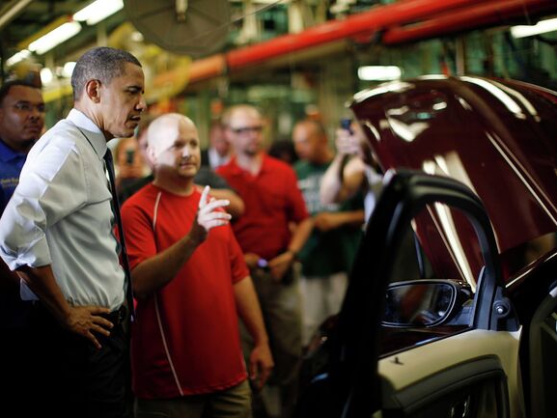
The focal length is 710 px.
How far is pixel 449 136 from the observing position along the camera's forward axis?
3.09 m

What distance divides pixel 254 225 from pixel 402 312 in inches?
94.9

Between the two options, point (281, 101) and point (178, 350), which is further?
point (281, 101)

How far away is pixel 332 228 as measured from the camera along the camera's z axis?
545 cm

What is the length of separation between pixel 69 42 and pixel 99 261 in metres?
1.21

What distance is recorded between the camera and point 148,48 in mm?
6302

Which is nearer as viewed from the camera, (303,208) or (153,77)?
(303,208)

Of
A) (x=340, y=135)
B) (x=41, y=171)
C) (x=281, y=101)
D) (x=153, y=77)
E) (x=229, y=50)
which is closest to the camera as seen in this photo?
(x=41, y=171)

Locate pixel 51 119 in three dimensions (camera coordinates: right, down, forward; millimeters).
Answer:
(-879, -348, 2750)

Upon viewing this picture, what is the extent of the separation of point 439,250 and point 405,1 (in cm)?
351

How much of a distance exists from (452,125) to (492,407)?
1.41m

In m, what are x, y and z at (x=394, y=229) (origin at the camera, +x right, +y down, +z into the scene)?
(0.27, 0.05, 1.63)

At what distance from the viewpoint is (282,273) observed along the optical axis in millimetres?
4832

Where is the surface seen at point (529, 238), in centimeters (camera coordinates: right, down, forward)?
(99, 12, 279)

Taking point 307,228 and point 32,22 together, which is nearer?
point 32,22

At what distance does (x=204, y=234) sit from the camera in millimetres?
2691

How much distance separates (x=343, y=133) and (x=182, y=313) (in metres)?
2.41

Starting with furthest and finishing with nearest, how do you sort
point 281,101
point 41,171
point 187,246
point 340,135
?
point 281,101 → point 340,135 → point 187,246 → point 41,171

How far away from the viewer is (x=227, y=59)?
31.3 feet

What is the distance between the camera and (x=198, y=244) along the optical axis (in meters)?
2.73

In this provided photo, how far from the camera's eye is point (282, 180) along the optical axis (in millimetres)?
5031

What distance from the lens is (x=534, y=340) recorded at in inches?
89.7

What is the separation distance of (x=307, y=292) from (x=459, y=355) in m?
3.50
